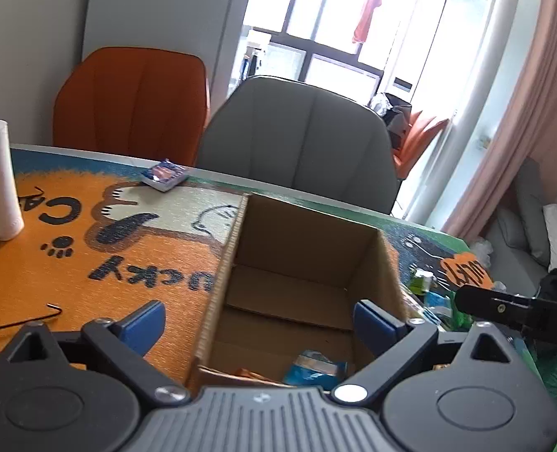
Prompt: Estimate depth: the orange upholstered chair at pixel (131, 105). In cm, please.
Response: 75.1

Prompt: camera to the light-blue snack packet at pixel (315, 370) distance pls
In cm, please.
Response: 24.5

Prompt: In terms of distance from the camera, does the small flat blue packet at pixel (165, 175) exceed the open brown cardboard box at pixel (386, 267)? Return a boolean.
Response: true

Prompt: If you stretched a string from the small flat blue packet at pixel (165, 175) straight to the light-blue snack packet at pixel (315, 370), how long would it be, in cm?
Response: 36.9

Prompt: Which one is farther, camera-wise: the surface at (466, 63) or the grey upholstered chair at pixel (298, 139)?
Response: surface at (466, 63)

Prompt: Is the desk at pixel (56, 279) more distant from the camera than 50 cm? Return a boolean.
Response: false

